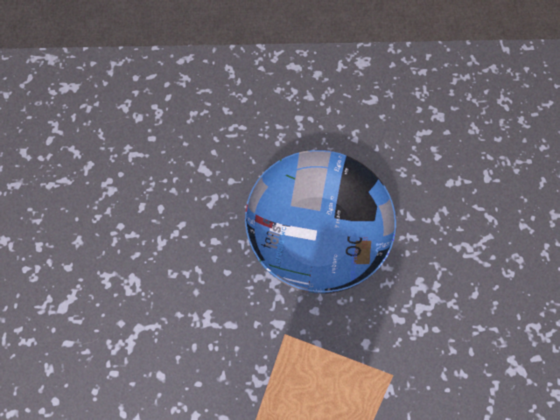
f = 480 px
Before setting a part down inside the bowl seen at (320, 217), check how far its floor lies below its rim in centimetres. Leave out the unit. 3.6
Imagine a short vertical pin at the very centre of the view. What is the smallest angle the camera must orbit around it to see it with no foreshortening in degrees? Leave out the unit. 69
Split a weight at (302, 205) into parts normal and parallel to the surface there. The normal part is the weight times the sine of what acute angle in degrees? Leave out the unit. 89
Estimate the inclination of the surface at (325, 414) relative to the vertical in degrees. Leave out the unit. 51
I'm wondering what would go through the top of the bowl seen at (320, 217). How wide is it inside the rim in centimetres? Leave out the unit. 12.6
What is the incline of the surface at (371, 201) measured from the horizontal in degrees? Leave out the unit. 46
